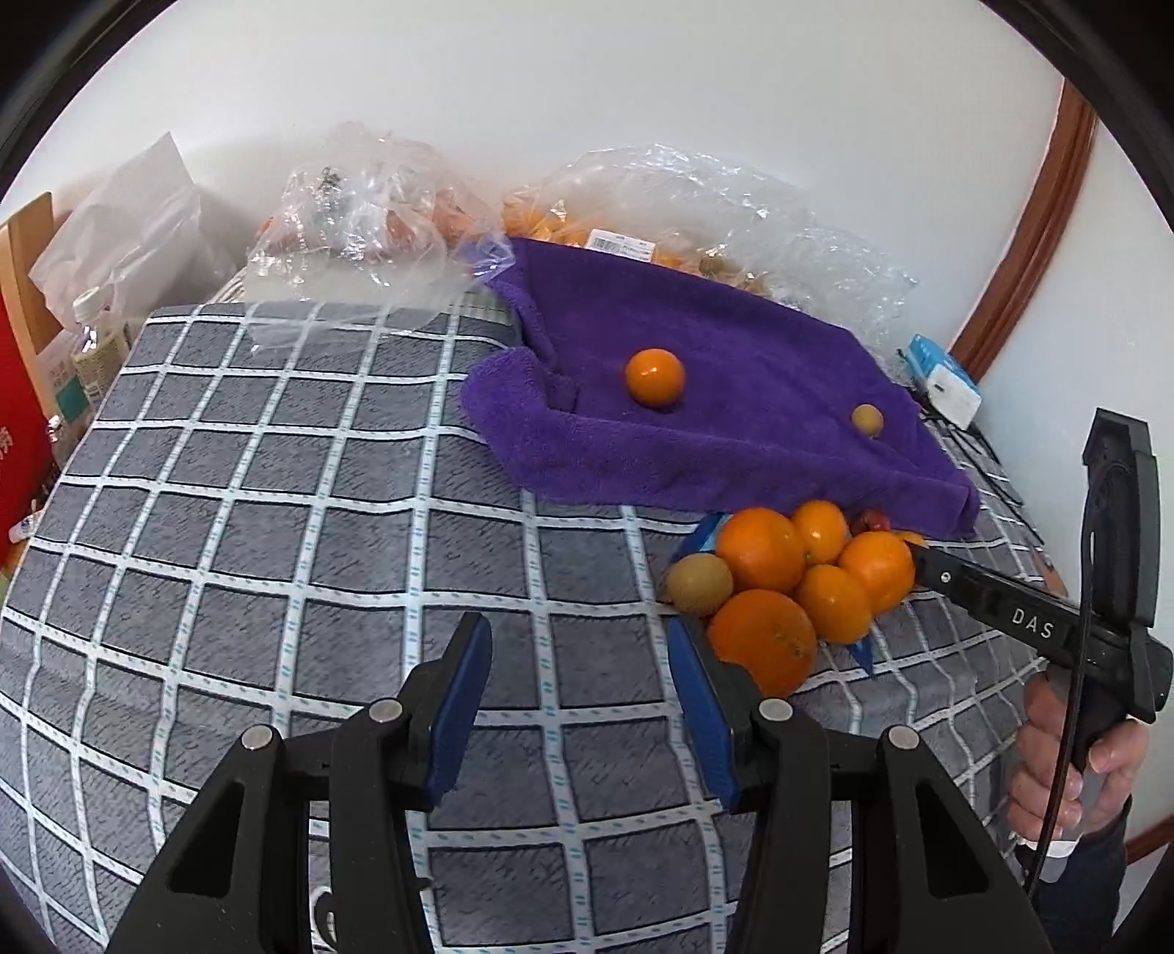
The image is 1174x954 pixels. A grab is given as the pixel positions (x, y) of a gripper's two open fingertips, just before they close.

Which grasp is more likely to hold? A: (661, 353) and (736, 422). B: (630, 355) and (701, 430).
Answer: B

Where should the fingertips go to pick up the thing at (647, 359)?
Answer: [[599, 379], [695, 402]]

